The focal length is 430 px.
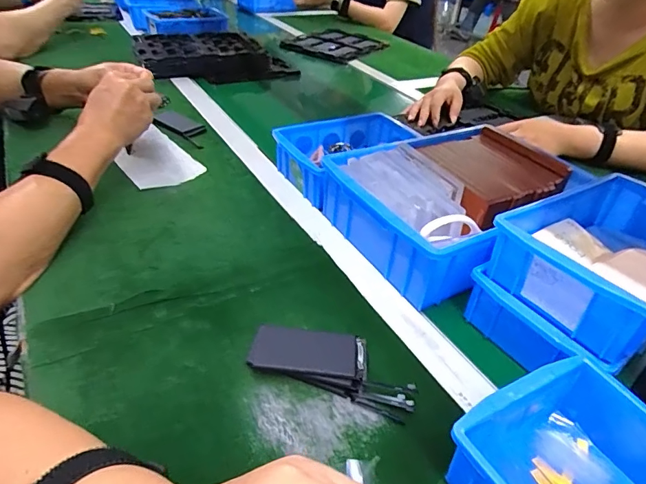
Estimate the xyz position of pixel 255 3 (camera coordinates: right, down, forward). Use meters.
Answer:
(-0.241, -0.854, 1.548)

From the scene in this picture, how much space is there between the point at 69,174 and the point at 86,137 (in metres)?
0.077

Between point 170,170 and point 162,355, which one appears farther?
point 170,170

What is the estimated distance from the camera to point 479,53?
99.7 cm

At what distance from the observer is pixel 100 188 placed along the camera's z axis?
1.852 ft

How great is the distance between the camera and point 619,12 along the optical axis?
0.790 meters

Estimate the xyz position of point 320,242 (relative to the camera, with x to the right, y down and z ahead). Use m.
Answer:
(-0.003, 0.000, 0.518)

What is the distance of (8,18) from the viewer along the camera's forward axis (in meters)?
0.946

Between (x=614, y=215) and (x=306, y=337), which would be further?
(x=614, y=215)

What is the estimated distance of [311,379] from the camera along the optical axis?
35.4cm

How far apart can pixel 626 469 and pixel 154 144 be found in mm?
694

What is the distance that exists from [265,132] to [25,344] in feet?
3.037

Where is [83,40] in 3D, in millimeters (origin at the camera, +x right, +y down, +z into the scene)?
(-642, -541, 1157)

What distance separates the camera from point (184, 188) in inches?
23.30

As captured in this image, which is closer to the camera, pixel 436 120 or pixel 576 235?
pixel 576 235

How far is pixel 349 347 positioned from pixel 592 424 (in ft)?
0.634

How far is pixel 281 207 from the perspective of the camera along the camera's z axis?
57.8 centimetres

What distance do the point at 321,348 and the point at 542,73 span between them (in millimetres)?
853

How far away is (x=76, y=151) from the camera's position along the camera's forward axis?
1.681 ft

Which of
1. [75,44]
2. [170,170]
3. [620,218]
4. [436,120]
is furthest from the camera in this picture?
[75,44]

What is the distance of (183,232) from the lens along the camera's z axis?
516 millimetres

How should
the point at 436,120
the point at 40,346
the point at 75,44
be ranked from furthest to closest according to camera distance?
1. the point at 75,44
2. the point at 436,120
3. the point at 40,346

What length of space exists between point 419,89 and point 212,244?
0.721 m
